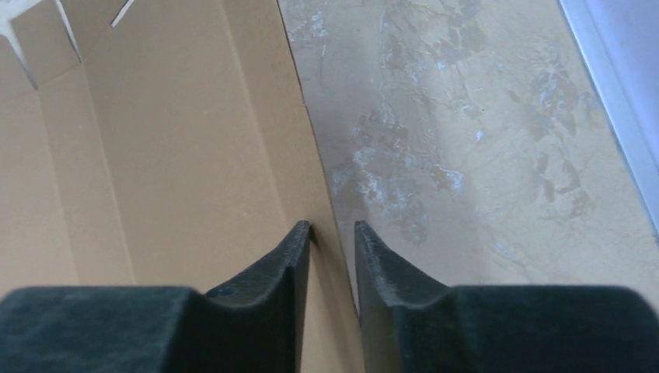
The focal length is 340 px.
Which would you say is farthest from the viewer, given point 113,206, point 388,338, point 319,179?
point 113,206

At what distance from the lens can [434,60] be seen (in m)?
0.316

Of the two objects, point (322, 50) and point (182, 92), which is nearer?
point (182, 92)

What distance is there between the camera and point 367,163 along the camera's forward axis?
30.2 centimetres

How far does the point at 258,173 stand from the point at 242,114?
3.6 cm

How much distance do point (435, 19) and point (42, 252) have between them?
403 mm

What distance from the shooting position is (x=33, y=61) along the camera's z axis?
286 millimetres

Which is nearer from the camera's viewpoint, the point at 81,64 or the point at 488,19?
the point at 81,64

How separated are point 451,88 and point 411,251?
0.153 m

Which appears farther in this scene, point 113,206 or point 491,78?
point 491,78

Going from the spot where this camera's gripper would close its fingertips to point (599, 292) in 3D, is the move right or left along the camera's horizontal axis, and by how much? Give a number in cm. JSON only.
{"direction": "right", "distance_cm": 2.8}

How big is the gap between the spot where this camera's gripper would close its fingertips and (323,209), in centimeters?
1.1

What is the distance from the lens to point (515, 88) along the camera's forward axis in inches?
11.94

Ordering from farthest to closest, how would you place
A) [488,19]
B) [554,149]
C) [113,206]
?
[488,19] → [554,149] → [113,206]

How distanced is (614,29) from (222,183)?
0.365m

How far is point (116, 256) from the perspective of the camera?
0.248 meters

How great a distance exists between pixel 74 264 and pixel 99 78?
149mm

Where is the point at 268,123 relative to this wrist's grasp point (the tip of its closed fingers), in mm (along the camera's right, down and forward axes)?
(-35, -52, 33)

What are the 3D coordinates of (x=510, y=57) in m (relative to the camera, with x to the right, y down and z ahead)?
(0.162, -0.125, 0.310)

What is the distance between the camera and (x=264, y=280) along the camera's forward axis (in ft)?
0.268

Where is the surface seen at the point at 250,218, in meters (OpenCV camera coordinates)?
(-0.049, 0.015, 0.192)

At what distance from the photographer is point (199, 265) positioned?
0.211 metres

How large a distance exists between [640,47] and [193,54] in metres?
0.360

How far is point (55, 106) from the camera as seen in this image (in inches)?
11.05

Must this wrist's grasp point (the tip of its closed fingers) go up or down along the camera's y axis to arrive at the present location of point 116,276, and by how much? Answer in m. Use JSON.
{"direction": "down", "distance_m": 0.046}

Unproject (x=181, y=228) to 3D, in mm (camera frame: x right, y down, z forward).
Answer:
(-100, 23, 218)

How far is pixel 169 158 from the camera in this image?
22.4 centimetres
